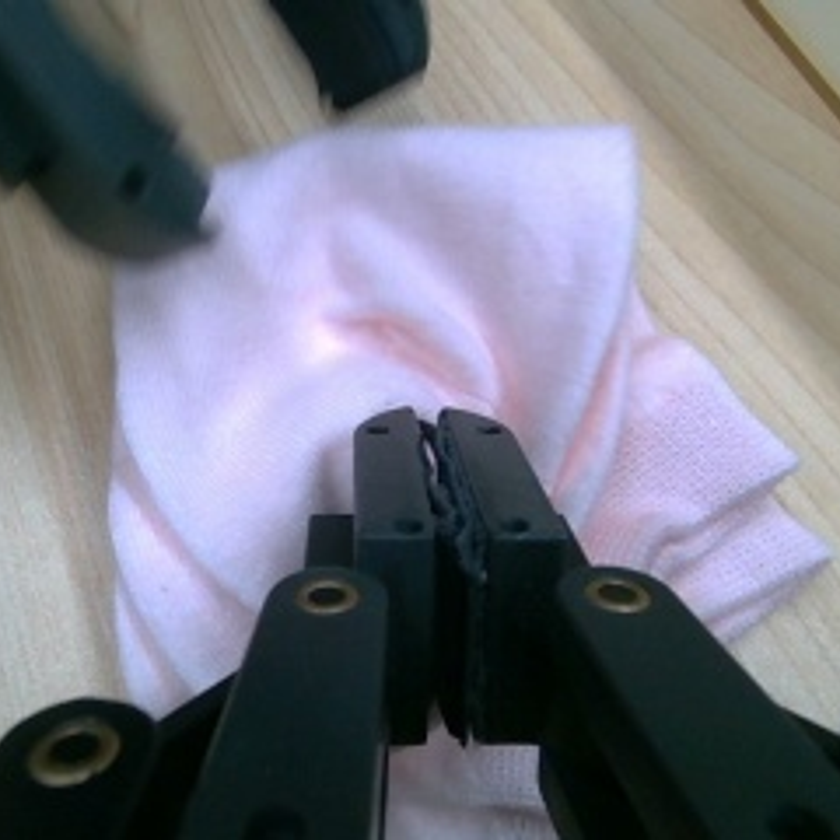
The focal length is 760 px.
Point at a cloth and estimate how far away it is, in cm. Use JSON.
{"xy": [376, 299], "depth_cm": 10.7}
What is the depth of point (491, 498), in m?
0.071
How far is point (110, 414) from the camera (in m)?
0.125
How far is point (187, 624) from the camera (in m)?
0.094
